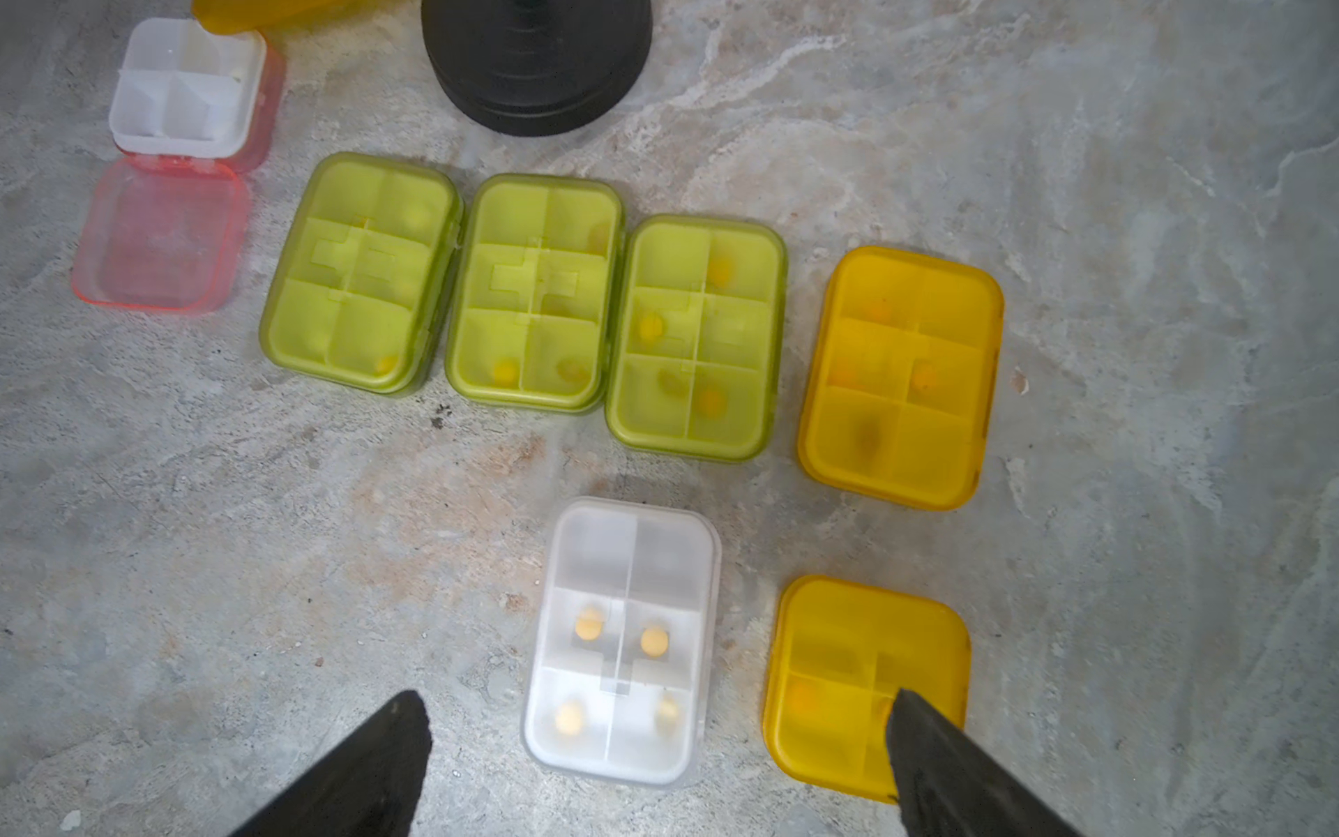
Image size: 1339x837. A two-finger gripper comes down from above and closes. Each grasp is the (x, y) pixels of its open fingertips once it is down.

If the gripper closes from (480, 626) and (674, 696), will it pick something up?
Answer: No

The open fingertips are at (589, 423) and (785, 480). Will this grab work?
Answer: No

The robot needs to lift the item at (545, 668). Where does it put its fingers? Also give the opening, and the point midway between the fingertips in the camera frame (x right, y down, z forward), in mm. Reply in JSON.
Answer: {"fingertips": [[521, 617], [732, 646]], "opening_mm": 90, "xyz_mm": [-10, 74, 199]}

